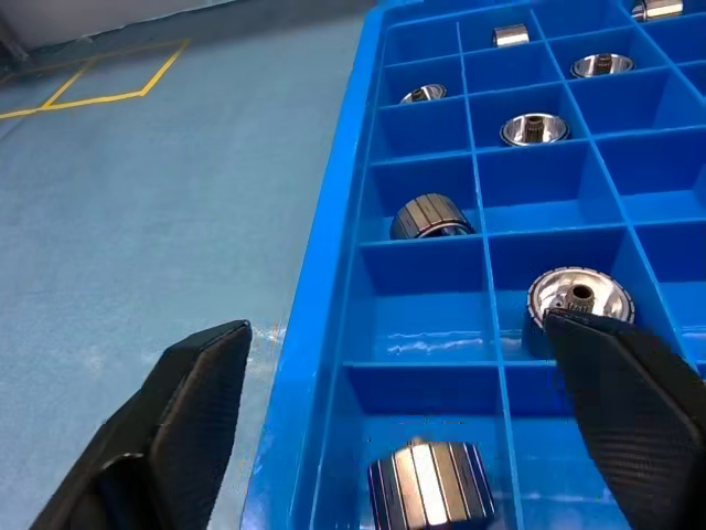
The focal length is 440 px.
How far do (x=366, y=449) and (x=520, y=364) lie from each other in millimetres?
64

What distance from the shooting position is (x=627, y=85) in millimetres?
222

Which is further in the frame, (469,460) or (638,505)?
(469,460)

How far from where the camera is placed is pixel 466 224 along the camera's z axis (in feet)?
0.63

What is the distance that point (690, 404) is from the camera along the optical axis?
62 millimetres

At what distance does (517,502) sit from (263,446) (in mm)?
71

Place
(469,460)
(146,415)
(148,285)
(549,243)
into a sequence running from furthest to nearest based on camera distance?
(148,285) → (549,243) → (469,460) → (146,415)

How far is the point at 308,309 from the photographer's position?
144 mm

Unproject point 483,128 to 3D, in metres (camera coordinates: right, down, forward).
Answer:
(0.074, -0.079, 0.244)

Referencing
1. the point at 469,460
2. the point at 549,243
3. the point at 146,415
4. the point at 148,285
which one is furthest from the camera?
the point at 148,285

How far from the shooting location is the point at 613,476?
0.255ft

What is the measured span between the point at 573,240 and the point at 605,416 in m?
0.10

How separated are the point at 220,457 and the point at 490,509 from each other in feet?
0.28

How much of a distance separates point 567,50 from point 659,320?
194 mm

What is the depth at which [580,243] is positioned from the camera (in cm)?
16.7

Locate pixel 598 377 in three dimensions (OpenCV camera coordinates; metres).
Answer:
(0.047, 0.021, 0.082)

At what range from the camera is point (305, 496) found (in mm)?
112

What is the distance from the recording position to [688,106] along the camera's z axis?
200 mm

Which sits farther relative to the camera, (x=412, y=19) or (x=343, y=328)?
(x=412, y=19)

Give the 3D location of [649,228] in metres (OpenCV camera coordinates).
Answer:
(0.109, -0.015, 0.158)

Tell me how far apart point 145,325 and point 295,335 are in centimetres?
13.2

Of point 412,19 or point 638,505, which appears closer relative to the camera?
point 638,505

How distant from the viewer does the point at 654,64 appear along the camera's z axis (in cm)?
22.7
